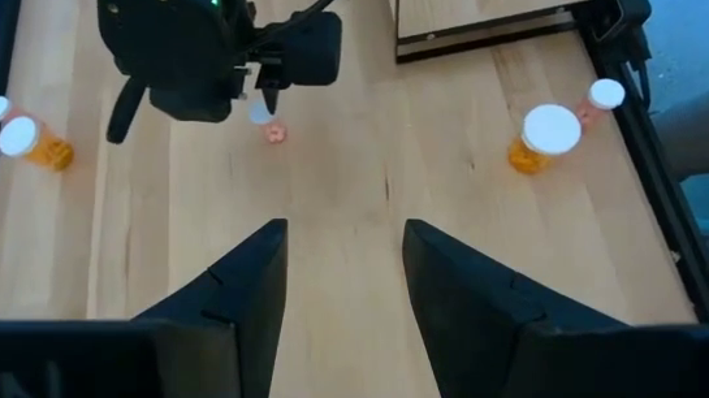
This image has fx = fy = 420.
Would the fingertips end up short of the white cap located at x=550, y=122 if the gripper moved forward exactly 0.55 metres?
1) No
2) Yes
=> 1)
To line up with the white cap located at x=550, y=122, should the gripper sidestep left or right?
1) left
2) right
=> 2)
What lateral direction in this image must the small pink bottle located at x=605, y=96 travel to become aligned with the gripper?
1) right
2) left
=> 2)
